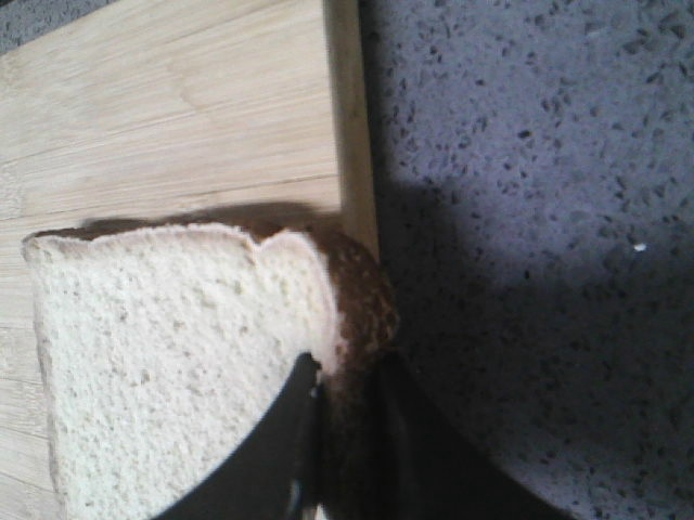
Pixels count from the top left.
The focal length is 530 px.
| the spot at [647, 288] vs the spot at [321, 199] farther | the spot at [321, 199] |
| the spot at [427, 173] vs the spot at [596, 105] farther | the spot at [427, 173] |
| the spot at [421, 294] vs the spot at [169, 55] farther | the spot at [169, 55] |
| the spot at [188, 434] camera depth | 14.2 cm |
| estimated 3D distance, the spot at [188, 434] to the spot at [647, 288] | 11.6 cm |
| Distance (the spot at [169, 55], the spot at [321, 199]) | 7.0 cm |
